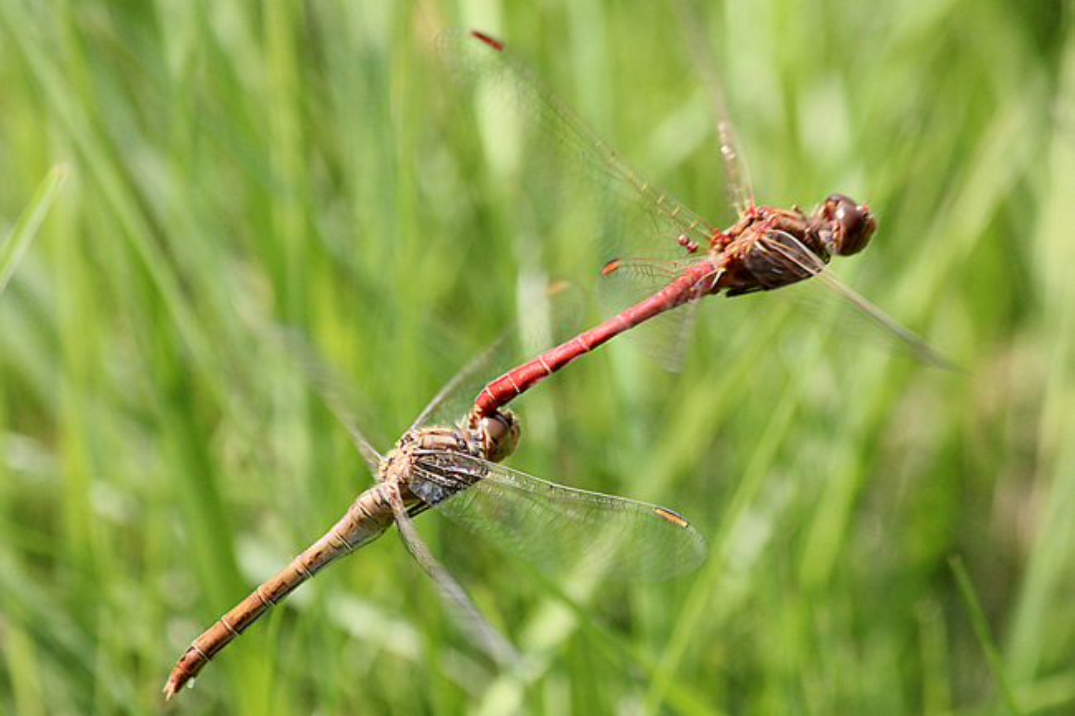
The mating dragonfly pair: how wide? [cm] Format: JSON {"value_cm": 4.8}
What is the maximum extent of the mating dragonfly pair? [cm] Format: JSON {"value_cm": 6.7}
